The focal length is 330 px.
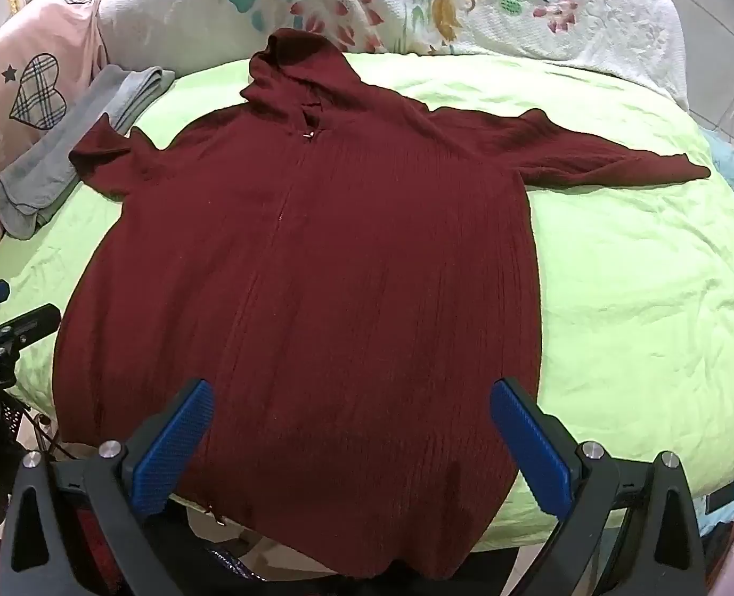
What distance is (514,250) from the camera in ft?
0.76

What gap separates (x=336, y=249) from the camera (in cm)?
26.5

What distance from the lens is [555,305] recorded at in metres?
0.21

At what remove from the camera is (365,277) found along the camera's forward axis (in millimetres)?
244

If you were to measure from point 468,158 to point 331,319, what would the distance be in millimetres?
220

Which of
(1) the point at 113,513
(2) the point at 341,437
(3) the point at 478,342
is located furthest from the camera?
(3) the point at 478,342

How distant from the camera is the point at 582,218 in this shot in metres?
0.25

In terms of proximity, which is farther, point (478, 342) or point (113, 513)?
point (478, 342)

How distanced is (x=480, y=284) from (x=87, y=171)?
665mm

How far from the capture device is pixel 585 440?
0.536ft

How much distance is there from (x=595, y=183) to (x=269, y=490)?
39.6cm

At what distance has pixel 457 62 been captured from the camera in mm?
451

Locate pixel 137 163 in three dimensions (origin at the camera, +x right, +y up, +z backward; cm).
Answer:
(-35.9, 21.0, -39.2)

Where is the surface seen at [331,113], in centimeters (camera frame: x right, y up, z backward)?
(-4.7, 25.3, -39.9)

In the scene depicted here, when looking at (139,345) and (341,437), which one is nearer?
(341,437)

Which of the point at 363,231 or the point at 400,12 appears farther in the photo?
the point at 400,12

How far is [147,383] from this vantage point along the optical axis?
8.06 inches

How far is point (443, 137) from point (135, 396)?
0.39 meters

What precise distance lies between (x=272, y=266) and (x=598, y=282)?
10.39 inches

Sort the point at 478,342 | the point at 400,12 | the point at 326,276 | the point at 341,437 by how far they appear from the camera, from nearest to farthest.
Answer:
1. the point at 341,437
2. the point at 478,342
3. the point at 326,276
4. the point at 400,12

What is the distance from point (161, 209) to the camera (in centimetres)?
32.8

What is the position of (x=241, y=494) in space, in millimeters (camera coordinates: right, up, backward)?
(-76, -122, -166)

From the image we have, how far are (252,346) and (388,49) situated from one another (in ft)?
1.92
